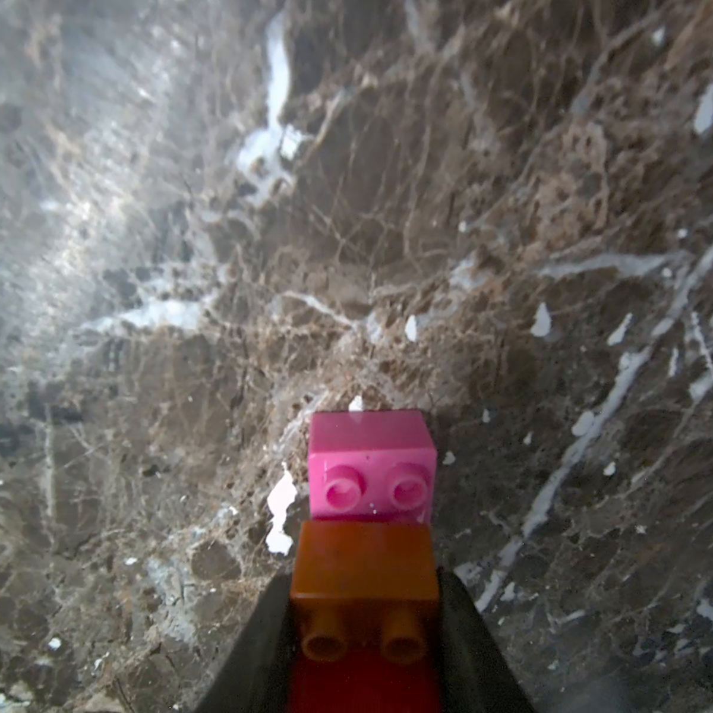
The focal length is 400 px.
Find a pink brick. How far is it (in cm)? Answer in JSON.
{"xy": [372, 456], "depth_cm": 9.2}
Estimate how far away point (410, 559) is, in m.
0.085
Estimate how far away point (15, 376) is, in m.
0.103
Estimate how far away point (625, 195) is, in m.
0.096
